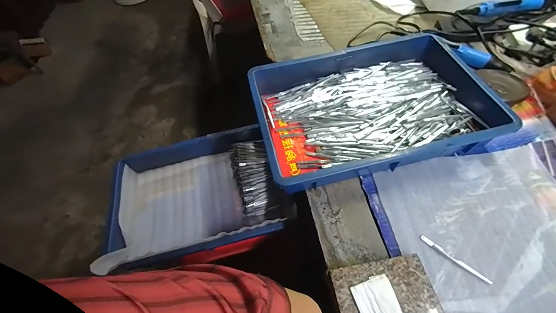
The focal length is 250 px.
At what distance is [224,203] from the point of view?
0.651 metres

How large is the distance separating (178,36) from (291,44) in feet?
5.399

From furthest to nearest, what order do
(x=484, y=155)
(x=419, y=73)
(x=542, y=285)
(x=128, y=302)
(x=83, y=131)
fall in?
(x=83, y=131), (x=419, y=73), (x=484, y=155), (x=542, y=285), (x=128, y=302)

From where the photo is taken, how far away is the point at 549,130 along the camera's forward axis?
0.513 m

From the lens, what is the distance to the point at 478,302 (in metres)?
0.366

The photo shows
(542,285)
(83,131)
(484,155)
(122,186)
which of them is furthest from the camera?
(83,131)

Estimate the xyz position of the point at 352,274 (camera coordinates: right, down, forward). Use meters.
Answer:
(0.108, 0.170, 0.366)

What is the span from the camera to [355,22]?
75.0cm

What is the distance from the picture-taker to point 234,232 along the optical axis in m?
0.534

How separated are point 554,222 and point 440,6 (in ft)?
1.936

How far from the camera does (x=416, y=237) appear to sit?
41.5cm

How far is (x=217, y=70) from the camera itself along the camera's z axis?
4.801 feet

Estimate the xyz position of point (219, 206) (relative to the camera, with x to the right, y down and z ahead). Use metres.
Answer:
(-0.148, 0.128, 0.644)

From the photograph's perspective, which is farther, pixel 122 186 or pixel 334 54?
pixel 122 186

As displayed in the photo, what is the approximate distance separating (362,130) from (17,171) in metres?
2.188

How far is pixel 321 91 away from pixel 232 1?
0.919 meters

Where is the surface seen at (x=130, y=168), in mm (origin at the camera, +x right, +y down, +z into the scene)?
(-404, 33, 695)

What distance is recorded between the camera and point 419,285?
355 mm

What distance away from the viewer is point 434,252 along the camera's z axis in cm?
40.3

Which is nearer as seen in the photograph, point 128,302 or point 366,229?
point 128,302

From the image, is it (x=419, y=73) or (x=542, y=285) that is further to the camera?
(x=419, y=73)

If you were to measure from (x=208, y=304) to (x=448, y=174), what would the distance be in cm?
47.0

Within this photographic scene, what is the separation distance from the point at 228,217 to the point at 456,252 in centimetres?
46.3
